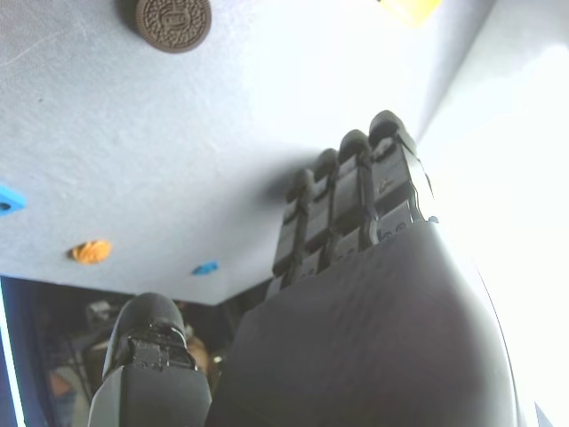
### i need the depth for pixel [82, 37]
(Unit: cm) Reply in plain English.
Estimated at 16.3 cm.

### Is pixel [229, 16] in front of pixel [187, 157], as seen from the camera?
yes

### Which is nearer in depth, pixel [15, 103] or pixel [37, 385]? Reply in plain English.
It looks like pixel [15, 103] is nearer.

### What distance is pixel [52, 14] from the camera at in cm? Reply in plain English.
The depth is 14.6 cm.

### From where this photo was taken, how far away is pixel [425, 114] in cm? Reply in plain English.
It's 47.2 cm away.

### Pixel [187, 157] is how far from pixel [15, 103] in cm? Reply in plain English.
Close to 13.7 cm.

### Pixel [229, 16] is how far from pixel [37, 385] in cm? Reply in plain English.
I get 66.7 cm.

